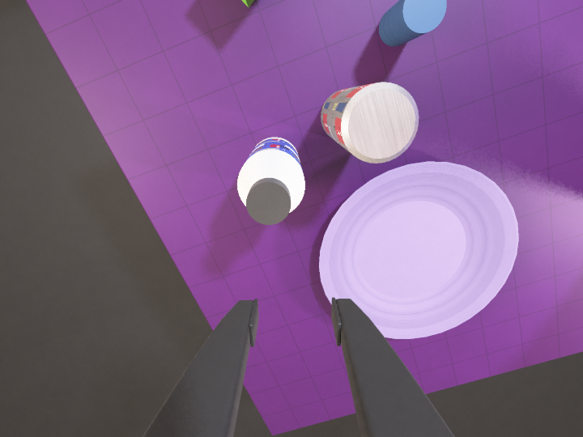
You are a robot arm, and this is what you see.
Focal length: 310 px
Looking at this photo, what's the depth of the can at 372,120? Give it in m. Tell me briefly.

0.206m, roughly.

Looking at this photo, what's the depth of the plate at 420,248? Give it in m. Tell me briefly.

Maybe 0.386m.

How distant is the surface at 158,337 from the plate at 420,248? Give it in m. Tell me briefly.

I'd say 1.192m.

If you stretched a string from the can at 372,120 straight to the cylinder at 410,20, how long would it be? Give it in m. Tell me briefly.

0.107m

Quick one: the cylinder at 410,20 or the bottle at 269,189, which is farther out from the camera? Tell me briefly.

That would be the cylinder.

Tell me how much more distant the surface at 158,337 is than the surface at 321,131. Give it in m. Tell me briefly.

Roughly 0.909m farther from the camera.

For the surface at 445,122 and the surface at 367,157, how much farther from the camera is the first? Give it in m. Tell me briefly.

Roughly 0.122m.

Which is the more distant of the surface at 101,430 and the surface at 321,174? Tell me briefly.

That's the surface at 101,430.

